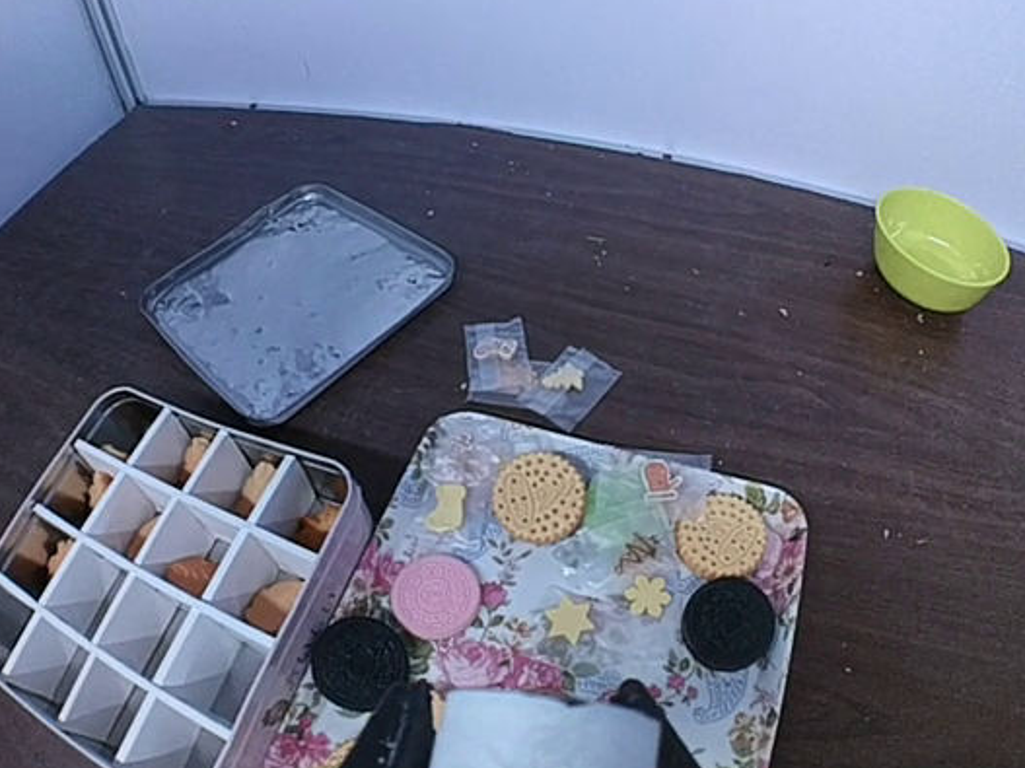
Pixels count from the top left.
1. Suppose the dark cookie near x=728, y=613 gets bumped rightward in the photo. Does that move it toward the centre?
no
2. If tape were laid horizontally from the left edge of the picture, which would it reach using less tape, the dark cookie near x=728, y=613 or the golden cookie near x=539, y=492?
the golden cookie
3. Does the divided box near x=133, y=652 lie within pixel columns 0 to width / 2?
yes
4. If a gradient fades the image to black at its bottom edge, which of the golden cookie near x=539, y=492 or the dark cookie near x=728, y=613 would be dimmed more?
the dark cookie
